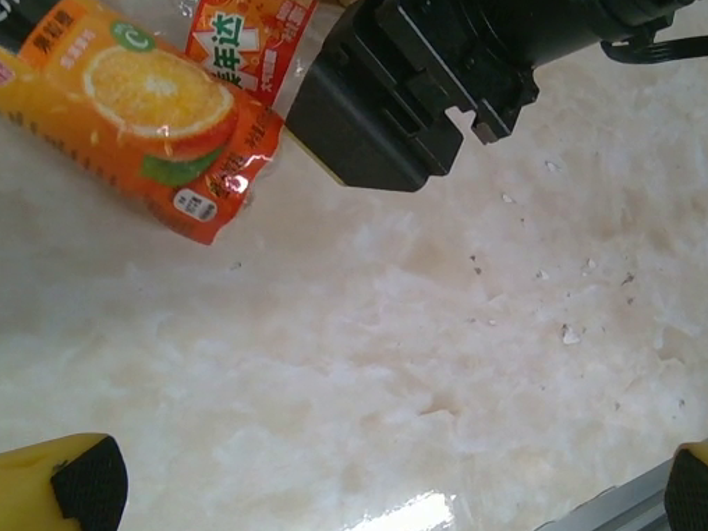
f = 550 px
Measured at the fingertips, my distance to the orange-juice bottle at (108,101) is 160 millimeters.
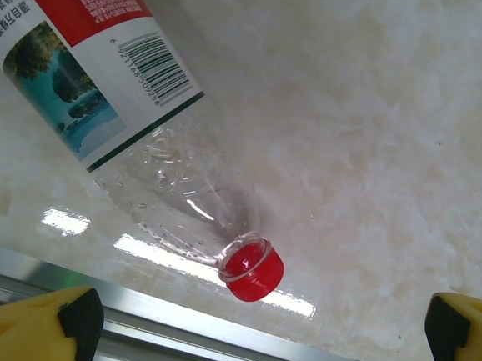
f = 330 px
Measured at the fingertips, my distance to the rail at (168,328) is 144 millimeters.
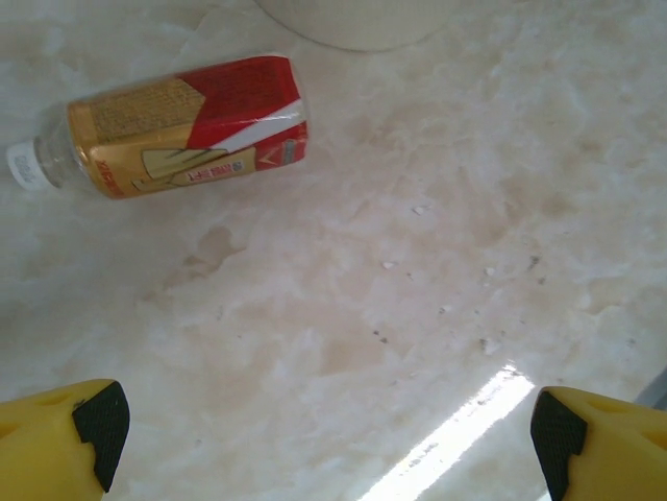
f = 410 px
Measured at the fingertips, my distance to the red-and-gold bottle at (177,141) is 200 millimeters.
